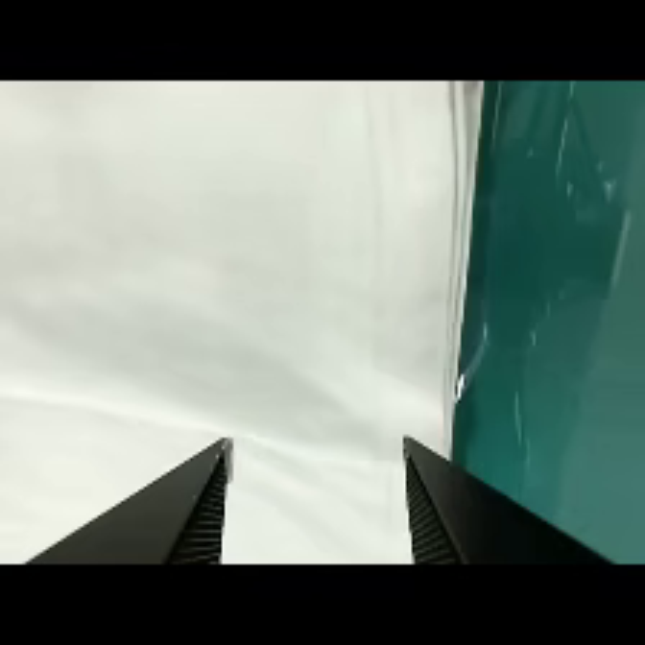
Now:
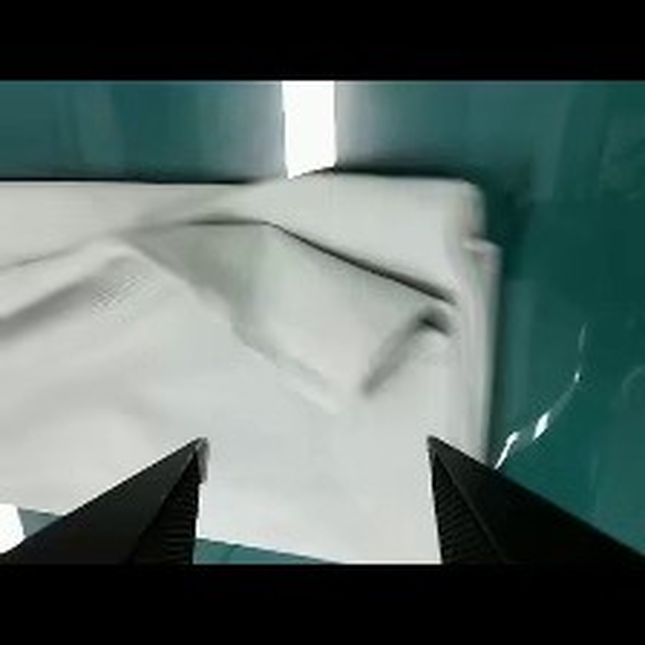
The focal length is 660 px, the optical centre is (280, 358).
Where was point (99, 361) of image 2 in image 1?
[47, 386]
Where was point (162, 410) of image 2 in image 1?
[126, 438]
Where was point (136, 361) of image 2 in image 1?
[93, 386]
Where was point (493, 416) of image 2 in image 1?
moved
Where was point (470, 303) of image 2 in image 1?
moved
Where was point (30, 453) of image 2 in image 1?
out of view
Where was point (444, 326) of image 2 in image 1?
moved
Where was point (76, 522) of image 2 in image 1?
on the gripper
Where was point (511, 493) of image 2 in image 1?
on the gripper
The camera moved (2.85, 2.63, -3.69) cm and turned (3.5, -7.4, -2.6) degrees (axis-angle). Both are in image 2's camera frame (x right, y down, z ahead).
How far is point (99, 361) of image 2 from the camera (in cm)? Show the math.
Match in image 1: (47, 386)
Lens distortion: small
With the camera's turn undone = (47, 386) rotated by (-3.5, 7.4, 2.6) degrees = (137, 416)
Parallax in y = 416 - 361 = 55 px
Pixels from centre = 416 - 358 = 58 px
Depth = (focal length × move down - pixels from centre × move ahead) / parallax = (660 × 2.63 - 58 × (-3.69)) / 55 = (1735.8 - (-214.02)) / 55 = 1949.82 / 55 = 35.5 cm
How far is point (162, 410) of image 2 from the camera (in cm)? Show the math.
Match in image 1: (126, 438)
Lens distortion: small
With the camera's turn undone = (126, 438) rotated by (-3.5, 7.4, 2.6) degrees = (208, 472)
Parallax in y = 472 - 410 = 62 px
Pixels from centre = 472 - 358 = 114 px
Depth = (focal length × move down - pixels from centre × move ahead) / parallax = (660 × 2.63 - 114 × (-3.69)) / 62 = (1735.8 - (-420.66)) / 62 = 2156.46 / 62 = 34.8 cm
